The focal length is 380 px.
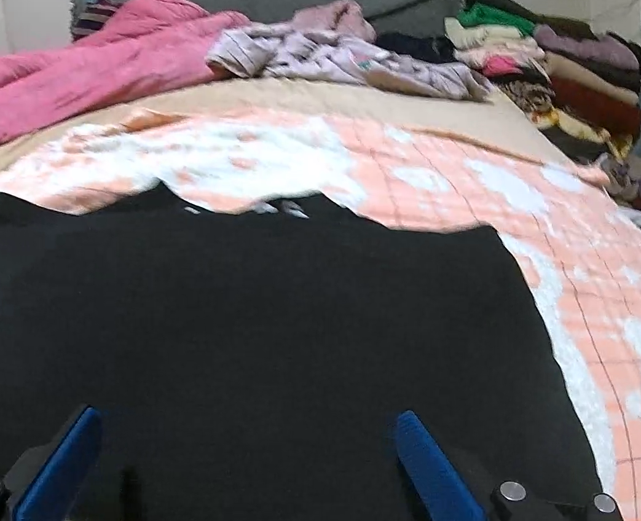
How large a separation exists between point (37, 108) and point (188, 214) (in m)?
0.702

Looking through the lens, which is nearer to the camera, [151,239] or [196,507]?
[196,507]

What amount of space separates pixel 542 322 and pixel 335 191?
0.214 meters

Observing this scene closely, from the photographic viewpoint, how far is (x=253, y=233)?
0.261 meters

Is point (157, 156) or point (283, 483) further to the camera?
point (157, 156)

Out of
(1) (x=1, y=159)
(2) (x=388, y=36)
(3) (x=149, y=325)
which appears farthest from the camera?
(2) (x=388, y=36)

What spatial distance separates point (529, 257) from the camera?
29.8 centimetres

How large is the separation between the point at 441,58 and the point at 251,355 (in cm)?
175.1

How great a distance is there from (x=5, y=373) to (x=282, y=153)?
1.149ft

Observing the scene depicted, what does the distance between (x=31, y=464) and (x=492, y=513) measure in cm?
10.9

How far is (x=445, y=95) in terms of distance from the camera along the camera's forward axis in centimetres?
82.5

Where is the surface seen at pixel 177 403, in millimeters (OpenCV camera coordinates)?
(-62, 63, 150)

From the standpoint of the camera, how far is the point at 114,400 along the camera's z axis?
14.1 centimetres

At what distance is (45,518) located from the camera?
5.3cm

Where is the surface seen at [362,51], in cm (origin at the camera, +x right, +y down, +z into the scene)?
(13.7, -56.6, 91.3)

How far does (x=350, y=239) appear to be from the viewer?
0.861ft

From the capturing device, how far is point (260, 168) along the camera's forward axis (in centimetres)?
38.0

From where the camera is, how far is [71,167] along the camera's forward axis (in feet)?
1.275

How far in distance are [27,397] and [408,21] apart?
2.028 meters

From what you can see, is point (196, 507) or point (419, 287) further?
point (419, 287)

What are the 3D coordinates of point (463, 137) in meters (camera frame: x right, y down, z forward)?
(0.236, -0.202, 0.562)

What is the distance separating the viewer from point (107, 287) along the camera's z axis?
0.198 m

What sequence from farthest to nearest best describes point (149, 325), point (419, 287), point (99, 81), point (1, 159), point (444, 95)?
point (444, 95), point (99, 81), point (1, 159), point (419, 287), point (149, 325)
